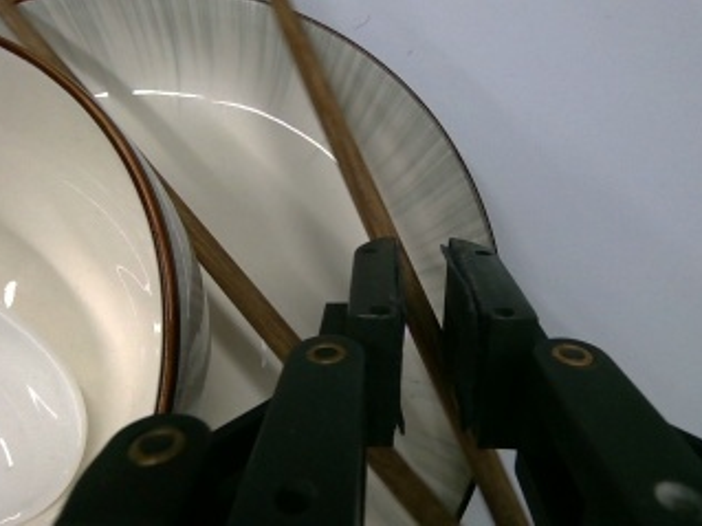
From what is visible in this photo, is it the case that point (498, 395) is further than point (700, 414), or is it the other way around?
point (700, 414)

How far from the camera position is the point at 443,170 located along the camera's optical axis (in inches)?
4.94

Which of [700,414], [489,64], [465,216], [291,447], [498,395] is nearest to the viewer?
[291,447]

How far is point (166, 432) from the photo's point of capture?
0.061 meters

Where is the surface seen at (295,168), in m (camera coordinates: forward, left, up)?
(0.144, 0.016, 0.028)

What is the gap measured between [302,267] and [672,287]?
0.398 feet

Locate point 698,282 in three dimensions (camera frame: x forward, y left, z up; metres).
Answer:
(0.152, -0.116, -0.007)

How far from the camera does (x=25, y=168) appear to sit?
0.108 meters

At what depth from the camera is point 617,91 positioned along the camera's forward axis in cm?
16.7

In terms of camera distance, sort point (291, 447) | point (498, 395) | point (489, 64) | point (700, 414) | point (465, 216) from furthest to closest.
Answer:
point (489, 64) → point (700, 414) → point (465, 216) → point (498, 395) → point (291, 447)

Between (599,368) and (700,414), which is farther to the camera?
(700,414)

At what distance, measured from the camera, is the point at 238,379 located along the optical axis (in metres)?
0.123

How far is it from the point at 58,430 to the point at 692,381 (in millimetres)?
178

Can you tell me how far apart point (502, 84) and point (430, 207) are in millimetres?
68

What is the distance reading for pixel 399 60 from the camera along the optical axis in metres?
0.166

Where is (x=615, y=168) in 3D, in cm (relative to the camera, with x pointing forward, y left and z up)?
(16.0, -9.2, 3.3)

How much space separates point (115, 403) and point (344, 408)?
0.081 m

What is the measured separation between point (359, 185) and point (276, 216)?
0.026m

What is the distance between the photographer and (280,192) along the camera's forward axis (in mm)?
143

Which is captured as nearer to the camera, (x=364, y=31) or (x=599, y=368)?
(x=599, y=368)

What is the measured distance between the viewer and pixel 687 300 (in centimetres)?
15.1

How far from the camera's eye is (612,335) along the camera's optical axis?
0.147 metres
